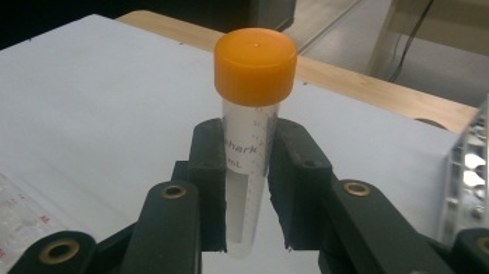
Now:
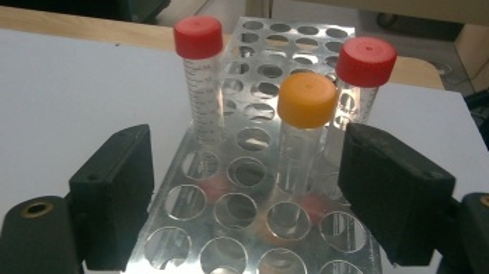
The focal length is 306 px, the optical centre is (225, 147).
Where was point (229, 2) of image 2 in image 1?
[350, 31]
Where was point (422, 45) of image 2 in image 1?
out of view
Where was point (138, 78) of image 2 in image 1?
[331, 127]
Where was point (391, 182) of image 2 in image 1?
on the gripper
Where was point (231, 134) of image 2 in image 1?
out of view
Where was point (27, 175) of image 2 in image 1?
hidden
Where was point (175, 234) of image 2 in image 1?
out of view
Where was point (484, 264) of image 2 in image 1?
on the gripper
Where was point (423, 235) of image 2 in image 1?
on the gripper
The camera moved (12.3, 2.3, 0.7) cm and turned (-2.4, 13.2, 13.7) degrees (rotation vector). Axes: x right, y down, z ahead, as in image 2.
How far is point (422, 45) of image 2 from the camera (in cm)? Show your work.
Same point in image 1: out of view, so can't triangulate
Estimated depth ≈ 180.3 cm
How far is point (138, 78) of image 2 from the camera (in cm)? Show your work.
Same point in image 1: (331, 127)
Lens distortion: small
Corrected for the turn = (331, 127) rotated by (2.4, -13.2, -13.7) degrees = (249, 100)
Parallax in x = 249 - 138 = 111 px
Pixels from centre = 249 - 225 = 24 px
Depth = (focal length * move right - pixels from centre * move ahead) / parallax = (306 * 12.3 - 24 * 0.7) / 111 = (3763.8 - 16.8) / 111 = 3747 / 111 = 33.8 cm
